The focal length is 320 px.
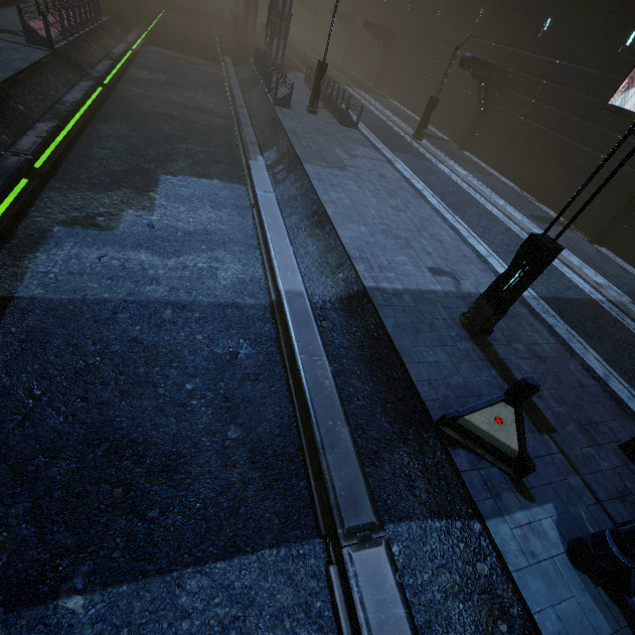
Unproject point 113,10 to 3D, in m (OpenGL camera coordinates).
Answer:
(-16.47, 24.76, -26.01)

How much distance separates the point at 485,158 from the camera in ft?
73.5

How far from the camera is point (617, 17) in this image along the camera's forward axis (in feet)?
50.7

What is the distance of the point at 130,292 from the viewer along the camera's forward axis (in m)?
7.20

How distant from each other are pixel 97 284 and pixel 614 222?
20.4 meters

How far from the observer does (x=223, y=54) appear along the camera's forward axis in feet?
89.4

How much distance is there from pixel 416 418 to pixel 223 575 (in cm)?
375

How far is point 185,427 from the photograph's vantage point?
5.44 meters

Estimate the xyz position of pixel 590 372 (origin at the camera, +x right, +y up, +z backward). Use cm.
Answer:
(663, -135, -783)

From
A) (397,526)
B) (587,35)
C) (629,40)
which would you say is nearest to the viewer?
(397,526)

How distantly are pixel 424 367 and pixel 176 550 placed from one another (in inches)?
197

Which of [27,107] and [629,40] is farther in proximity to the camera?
[629,40]

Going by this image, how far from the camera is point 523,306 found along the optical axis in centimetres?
930

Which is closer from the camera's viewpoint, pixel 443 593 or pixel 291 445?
pixel 443 593

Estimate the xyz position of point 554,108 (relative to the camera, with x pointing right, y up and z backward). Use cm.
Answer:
(1332, 1173, -1808)

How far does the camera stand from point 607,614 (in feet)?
13.5

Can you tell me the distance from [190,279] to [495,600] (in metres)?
8.12

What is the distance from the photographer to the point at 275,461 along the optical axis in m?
5.43

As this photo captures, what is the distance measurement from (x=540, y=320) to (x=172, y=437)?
9.56 meters

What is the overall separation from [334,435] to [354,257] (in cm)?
503

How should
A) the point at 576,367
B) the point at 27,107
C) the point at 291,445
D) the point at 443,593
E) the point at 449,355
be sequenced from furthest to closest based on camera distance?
1. the point at 27,107
2. the point at 576,367
3. the point at 449,355
4. the point at 291,445
5. the point at 443,593

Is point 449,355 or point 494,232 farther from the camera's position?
point 494,232

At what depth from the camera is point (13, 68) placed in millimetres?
11706
